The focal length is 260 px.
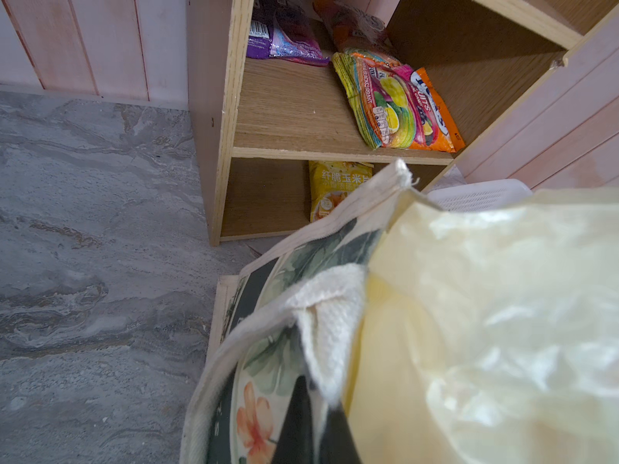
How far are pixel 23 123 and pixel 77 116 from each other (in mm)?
58

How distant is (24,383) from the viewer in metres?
0.24

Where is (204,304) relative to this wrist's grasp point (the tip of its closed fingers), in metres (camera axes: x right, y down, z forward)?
(-0.130, 0.031, 0.230)

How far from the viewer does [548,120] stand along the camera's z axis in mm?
598

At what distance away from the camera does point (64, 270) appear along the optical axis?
0.29m

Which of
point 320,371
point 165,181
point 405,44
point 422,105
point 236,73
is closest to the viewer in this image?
point 320,371

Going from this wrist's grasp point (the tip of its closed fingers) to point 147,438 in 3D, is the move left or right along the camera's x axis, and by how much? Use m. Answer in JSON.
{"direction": "left", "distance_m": 0.156}

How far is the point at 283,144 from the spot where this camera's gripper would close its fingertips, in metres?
0.21

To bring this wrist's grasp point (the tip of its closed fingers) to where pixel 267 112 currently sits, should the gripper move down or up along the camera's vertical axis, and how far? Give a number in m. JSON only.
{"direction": "up", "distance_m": 0.166}

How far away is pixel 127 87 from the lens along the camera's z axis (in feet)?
1.46

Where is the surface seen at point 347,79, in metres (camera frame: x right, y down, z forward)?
(0.046, -0.172, 0.317)

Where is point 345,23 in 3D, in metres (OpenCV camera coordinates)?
(0.050, -0.268, 0.364)

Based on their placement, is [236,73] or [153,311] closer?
[236,73]

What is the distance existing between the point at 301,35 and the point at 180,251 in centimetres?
29.7

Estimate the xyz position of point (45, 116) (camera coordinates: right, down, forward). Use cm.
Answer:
(-36.3, -14.9, 36.8)

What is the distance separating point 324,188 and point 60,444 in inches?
15.71

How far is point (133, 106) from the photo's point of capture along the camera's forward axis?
0.43 meters

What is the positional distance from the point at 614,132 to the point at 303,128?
66.1 centimetres

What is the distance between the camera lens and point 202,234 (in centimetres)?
36.5

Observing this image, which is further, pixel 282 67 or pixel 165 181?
pixel 165 181

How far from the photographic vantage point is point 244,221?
0.38 metres

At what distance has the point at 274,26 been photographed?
30.9cm

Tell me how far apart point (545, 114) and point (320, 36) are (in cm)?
57.6

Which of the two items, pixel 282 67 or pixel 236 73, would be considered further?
pixel 282 67

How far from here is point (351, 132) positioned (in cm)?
30.3

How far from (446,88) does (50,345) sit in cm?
54.3

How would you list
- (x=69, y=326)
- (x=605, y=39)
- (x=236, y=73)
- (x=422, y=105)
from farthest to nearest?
1. (x=605, y=39)
2. (x=422, y=105)
3. (x=69, y=326)
4. (x=236, y=73)
